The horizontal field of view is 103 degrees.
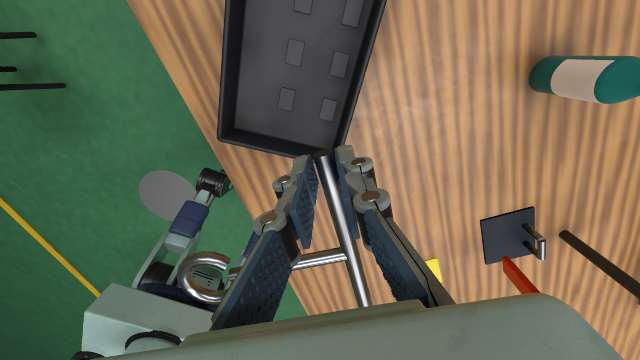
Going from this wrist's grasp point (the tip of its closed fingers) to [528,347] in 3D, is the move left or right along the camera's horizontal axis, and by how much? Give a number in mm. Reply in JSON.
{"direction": "right", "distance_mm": 24}

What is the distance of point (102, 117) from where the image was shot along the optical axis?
136.4 centimetres

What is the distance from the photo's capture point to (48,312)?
2.079 meters

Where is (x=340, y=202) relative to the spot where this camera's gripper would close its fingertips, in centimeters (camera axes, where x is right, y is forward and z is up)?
(1.1, 1.3, -1.8)

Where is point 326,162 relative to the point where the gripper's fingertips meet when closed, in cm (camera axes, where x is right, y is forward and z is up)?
(0.0, 0.0, 1.0)

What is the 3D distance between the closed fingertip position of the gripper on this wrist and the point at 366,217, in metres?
0.073

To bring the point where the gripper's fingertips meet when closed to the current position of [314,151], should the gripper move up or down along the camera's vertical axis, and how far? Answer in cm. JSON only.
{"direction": "up", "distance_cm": 6.1}

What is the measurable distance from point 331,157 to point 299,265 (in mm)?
98

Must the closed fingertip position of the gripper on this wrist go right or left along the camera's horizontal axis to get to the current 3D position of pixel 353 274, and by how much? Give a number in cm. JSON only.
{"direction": "right", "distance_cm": 2.4}

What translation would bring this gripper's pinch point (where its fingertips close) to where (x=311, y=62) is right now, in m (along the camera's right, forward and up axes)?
(-0.021, 0.340, 0.233)

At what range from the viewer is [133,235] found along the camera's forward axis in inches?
67.36

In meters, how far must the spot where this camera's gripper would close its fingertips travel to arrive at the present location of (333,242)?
0.573

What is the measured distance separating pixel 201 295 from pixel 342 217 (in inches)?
6.03

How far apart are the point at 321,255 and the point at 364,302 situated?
63 millimetres

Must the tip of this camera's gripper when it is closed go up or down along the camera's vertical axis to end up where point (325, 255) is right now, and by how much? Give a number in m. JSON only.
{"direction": "down", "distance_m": 0.063}

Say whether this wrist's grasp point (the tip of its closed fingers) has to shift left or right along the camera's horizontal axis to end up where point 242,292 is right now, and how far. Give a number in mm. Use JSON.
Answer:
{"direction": "left", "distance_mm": 29}

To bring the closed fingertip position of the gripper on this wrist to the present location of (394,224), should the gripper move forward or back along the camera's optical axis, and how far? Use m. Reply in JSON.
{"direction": "back", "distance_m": 0.069}

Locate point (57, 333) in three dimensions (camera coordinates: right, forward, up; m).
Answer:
(-2.253, 2.199, -1.318)

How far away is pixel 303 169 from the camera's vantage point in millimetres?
161

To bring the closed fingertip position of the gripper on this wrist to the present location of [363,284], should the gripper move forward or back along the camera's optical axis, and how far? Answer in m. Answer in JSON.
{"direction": "forward", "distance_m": 0.049}
